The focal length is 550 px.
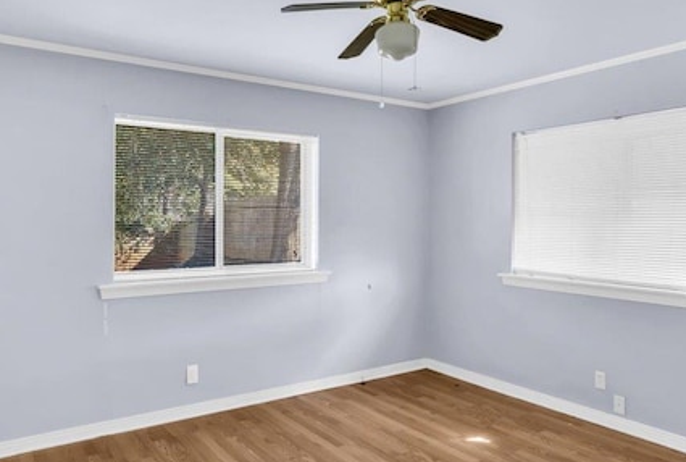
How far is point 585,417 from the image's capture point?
3.98 m

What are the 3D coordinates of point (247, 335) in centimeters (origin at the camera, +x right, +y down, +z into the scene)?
(-73, 79, 412)

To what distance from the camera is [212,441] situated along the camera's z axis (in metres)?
3.46

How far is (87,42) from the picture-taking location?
10.6ft

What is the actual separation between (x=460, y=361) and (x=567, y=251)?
55.1 inches

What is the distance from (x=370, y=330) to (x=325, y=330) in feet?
1.64

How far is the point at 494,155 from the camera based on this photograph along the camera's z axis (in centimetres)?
463

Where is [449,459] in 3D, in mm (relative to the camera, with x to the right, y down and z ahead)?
(627, 1361, 3316)

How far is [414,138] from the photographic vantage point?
5141 millimetres

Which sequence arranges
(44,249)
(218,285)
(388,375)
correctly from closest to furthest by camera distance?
(44,249) < (218,285) < (388,375)

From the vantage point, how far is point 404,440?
3586 mm

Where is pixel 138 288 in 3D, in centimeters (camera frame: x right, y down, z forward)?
(-136, 38, 355)

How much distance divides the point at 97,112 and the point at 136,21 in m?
0.79

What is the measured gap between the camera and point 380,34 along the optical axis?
2.26 meters

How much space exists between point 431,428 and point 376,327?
50.6 inches

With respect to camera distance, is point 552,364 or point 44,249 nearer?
point 44,249

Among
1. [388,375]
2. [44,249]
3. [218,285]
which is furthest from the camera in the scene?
[388,375]

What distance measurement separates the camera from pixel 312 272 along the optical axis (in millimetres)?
4448

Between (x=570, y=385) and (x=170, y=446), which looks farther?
(x=570, y=385)

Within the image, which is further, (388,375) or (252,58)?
(388,375)

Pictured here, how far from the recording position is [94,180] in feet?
11.3

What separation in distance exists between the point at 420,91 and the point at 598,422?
2823mm

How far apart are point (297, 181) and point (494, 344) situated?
2125 millimetres
